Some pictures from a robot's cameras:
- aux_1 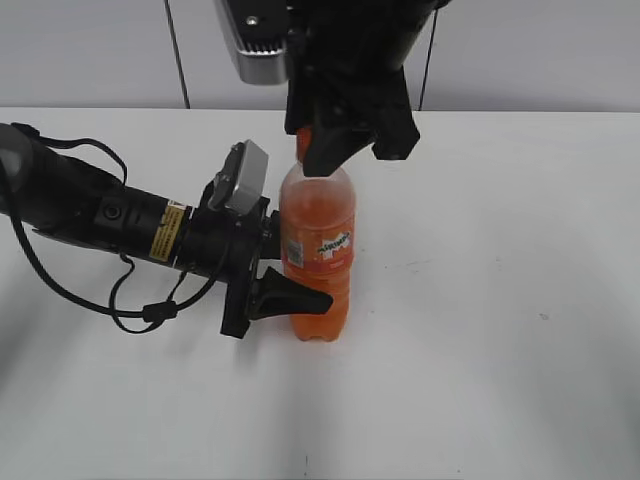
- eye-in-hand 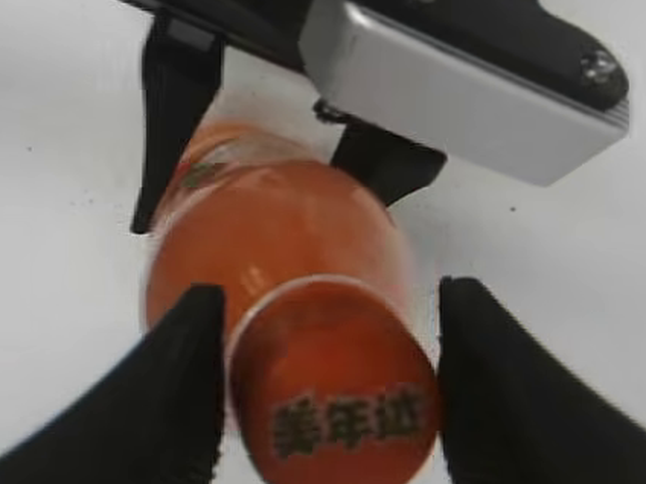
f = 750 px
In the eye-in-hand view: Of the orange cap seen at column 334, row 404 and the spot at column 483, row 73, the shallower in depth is the orange cap seen at column 334, row 404.
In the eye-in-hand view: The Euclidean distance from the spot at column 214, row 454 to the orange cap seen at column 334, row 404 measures 23 mm.
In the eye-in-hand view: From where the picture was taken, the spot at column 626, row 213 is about 381 mm away.
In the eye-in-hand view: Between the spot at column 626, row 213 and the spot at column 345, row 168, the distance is 188 mm.
